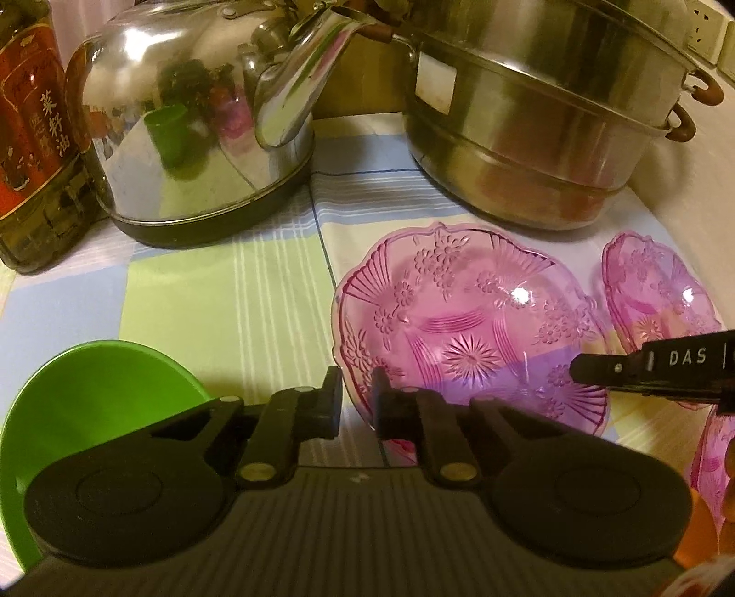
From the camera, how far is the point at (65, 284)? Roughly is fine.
23 centimetres
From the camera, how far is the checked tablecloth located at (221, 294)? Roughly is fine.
24 centimetres
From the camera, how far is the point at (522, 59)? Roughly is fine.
17 centimetres
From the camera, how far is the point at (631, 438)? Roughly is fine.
18 centimetres
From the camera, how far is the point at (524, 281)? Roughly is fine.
23 centimetres
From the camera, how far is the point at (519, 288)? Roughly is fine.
23 centimetres
